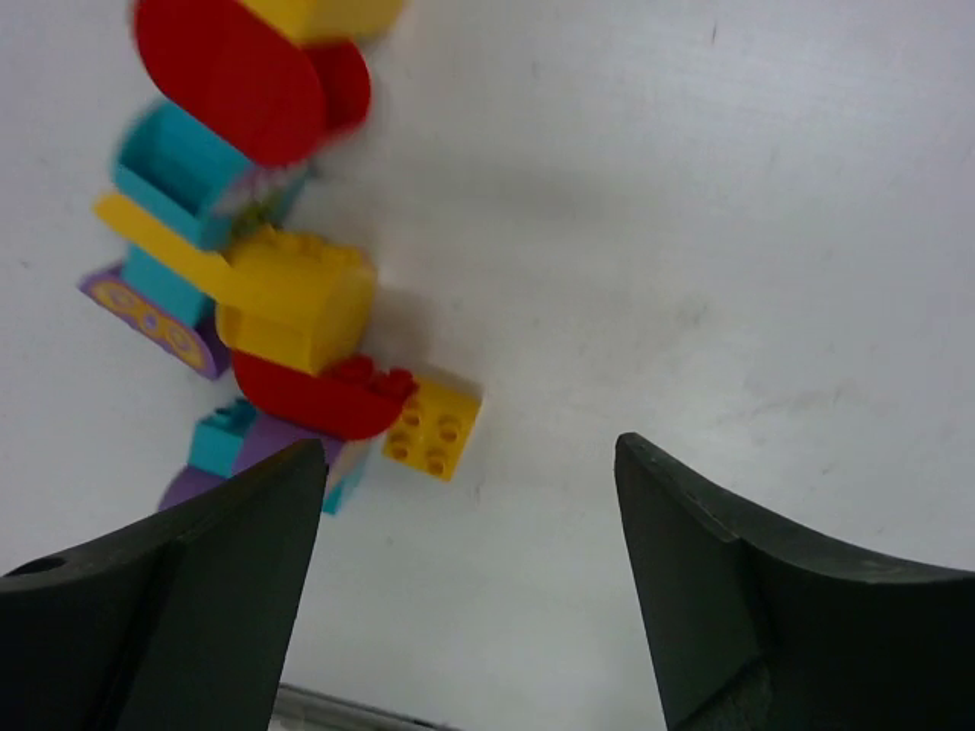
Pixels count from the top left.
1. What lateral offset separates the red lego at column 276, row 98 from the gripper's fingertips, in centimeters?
left by 5.7
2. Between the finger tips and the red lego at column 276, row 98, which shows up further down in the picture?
the finger tips
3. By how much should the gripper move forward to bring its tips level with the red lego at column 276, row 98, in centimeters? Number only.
9.2
